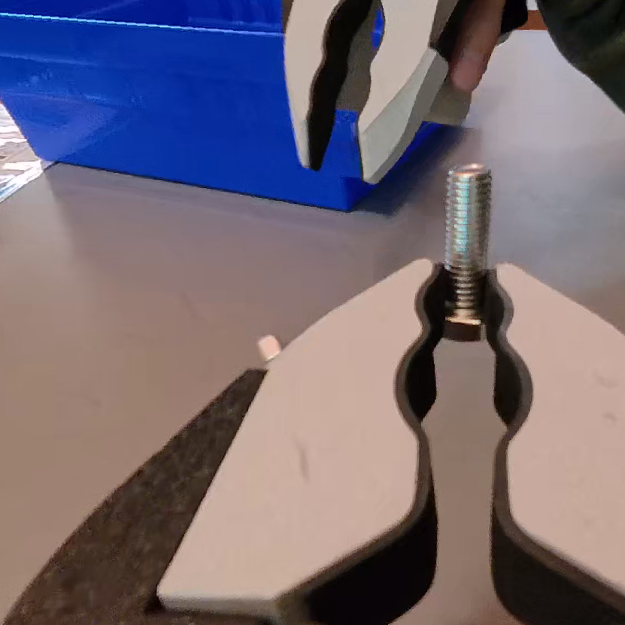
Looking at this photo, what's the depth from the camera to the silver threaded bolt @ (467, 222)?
Estimated at 0.122 m.

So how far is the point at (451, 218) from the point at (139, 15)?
~0.514 m

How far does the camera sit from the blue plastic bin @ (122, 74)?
The blue plastic bin @ (122, 74) sits about 0.388 m away.

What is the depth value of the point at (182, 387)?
Around 0.278 m.

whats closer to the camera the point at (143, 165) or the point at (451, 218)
The point at (451, 218) sits closer.

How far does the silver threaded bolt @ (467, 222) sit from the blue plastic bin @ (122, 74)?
About 0.318 m, straight-line.

